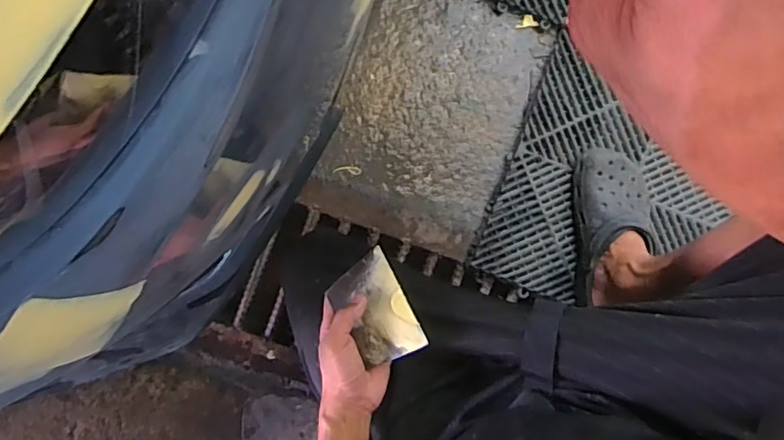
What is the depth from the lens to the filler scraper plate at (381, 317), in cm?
62.2
